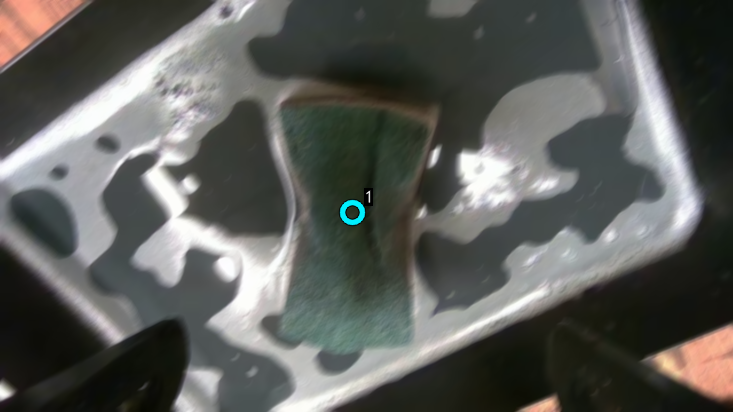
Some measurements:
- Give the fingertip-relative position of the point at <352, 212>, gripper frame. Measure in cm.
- left 0.4 centimetres, up 1.6 centimetres and forward 4.0 centimetres
